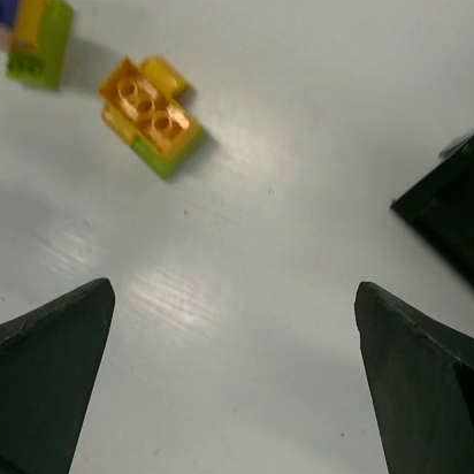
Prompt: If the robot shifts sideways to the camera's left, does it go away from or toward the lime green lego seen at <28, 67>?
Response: toward

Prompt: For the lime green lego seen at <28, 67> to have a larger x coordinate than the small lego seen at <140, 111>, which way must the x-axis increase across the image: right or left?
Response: left

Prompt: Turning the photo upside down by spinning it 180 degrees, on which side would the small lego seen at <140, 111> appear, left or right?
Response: right

